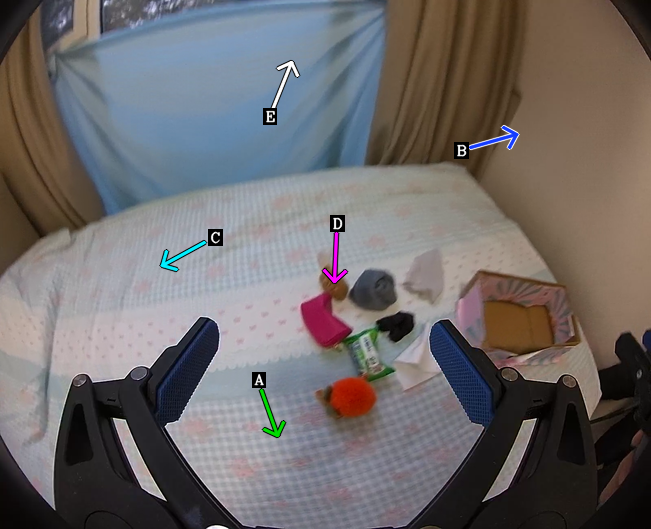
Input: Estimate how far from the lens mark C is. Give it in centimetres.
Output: Roughly 51.3 centimeters
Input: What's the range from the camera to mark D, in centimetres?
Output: Roughly 50.6 centimeters
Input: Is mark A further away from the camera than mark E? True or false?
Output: False
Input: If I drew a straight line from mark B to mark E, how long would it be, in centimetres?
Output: Roughly 90.5 centimeters
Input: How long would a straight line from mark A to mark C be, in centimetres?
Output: Roughly 45.0 centimeters
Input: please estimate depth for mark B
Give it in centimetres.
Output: Roughly 73.1 centimeters
